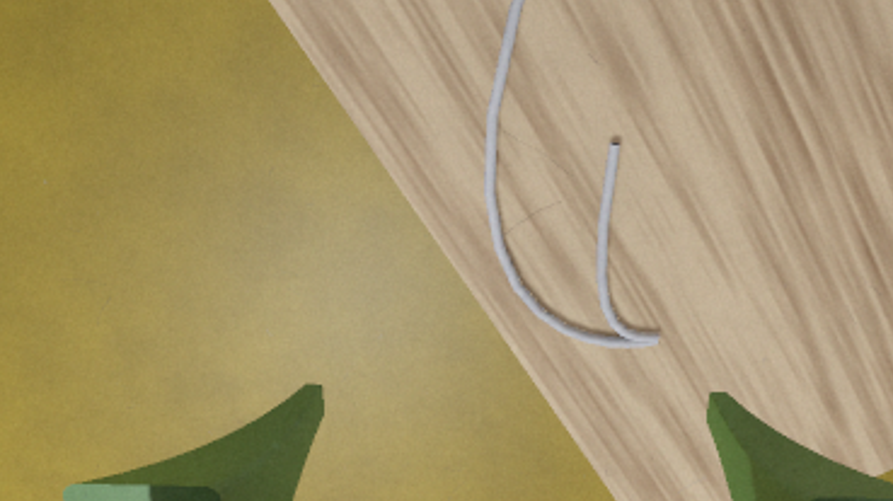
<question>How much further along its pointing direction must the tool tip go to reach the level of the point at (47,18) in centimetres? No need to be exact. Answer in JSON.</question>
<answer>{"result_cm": 13}</answer>
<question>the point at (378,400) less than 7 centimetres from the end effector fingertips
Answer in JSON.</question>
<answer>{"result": false}</answer>
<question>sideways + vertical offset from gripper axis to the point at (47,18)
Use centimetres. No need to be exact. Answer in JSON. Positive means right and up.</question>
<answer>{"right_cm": -17, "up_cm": 7}</answer>
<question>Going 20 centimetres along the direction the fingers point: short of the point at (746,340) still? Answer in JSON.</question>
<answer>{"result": false}</answer>
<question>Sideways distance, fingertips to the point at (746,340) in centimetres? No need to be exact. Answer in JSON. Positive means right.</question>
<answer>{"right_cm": 10}</answer>
